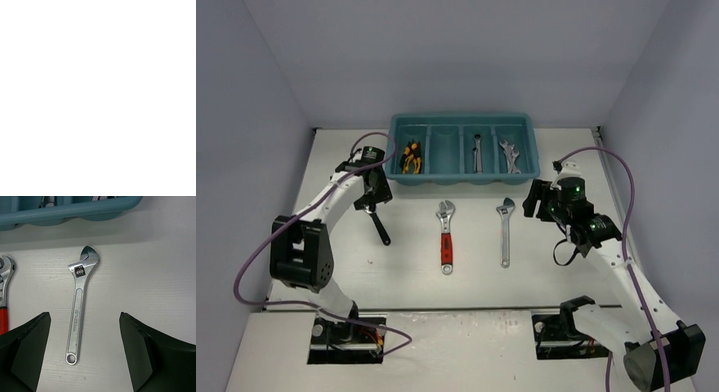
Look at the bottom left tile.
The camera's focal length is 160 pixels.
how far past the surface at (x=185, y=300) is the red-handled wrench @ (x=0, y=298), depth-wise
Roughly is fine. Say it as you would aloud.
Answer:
Fifty-seven millimetres
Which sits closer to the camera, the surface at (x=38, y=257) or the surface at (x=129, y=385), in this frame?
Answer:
The surface at (x=129, y=385)
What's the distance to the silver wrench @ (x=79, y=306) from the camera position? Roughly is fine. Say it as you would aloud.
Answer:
Three hundred twenty-eight millimetres
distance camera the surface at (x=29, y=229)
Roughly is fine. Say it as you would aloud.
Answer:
Three hundred seventy-two millimetres
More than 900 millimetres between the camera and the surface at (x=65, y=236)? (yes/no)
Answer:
No
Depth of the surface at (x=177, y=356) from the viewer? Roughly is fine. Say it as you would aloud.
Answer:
Fifty-seven millimetres
